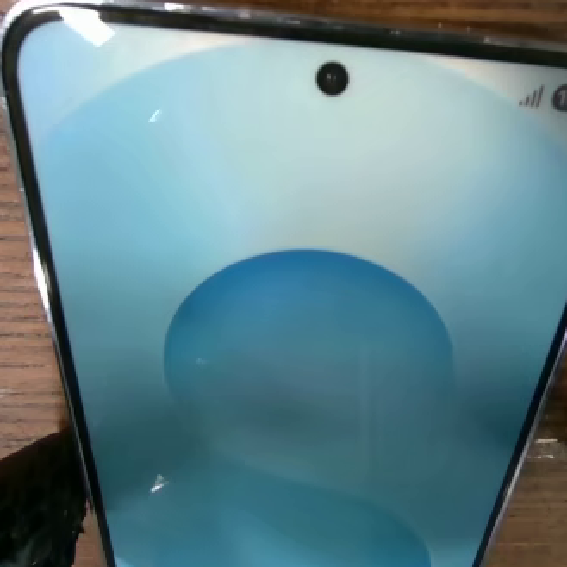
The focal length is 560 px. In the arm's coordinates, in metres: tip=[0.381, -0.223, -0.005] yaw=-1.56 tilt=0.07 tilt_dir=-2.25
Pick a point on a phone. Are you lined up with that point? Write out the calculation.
Phone: pixel (323, 188)
Where the gripper would land: (350, 467)
Error right in the image: about -0.004 m
Error up in the image: about 0.051 m
Image right, in the arm's axes = (cos(yaw), sin(yaw)) = (cos(-1.56), sin(-1.56)) = (0.011, -1.000)
Image up, in the arm's axes = (-sin(yaw), cos(yaw)) = (1.000, 0.011)
Move = error right * image right + error up * image up = -0.004 * (0.011, -1.000) + 0.051 * (1.000, 0.011) = (0.051, 0.005) m
New position = tip + move = (0.381, -0.223) + (0.051, 0.005) = (0.432, -0.218) m
Length of the move = sqrt(0.051^2 + 0.005^2) = 0.051 m
Lined up (within 0.02 m)? 0.051 >= 0.02, so no
